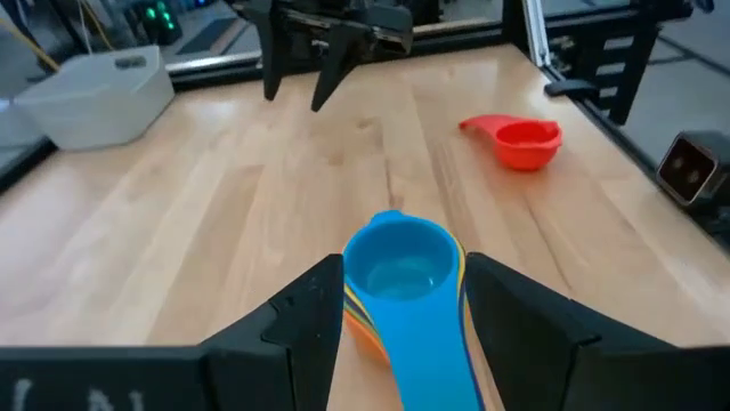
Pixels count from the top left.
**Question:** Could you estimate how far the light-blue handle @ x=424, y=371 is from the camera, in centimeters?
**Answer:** 16.4 cm

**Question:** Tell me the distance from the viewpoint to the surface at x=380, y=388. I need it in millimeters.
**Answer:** 217 mm

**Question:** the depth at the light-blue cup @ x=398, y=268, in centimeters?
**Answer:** 23.6 cm

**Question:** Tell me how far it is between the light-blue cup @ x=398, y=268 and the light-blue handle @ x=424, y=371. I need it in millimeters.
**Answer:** 80 mm

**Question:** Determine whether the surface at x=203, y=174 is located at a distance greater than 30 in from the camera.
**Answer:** nope

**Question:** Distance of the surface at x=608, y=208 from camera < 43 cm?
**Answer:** yep

